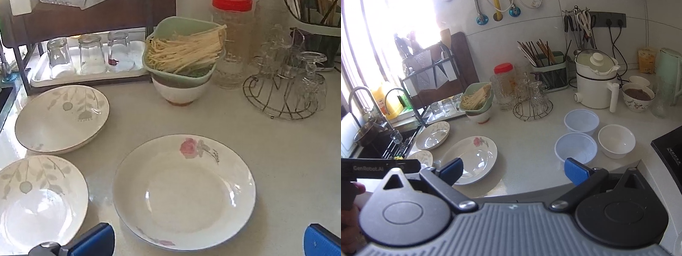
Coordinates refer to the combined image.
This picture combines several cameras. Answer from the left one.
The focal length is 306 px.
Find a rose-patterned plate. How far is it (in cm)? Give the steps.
Position in the image: (184, 191)
Edges: (112, 193), (256, 193)
Size in the image = 256 - 112 = 144 px
Actual size ≈ 20.4 cm
Distance from the camera = focal length × actual size / size in the image = 306 × 20.4 / 144 = 43.3 cm
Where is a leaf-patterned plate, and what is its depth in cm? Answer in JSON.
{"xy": [32, 199], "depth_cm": 41.2}
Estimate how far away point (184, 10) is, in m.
0.687
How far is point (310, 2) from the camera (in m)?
0.636
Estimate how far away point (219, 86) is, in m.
0.656
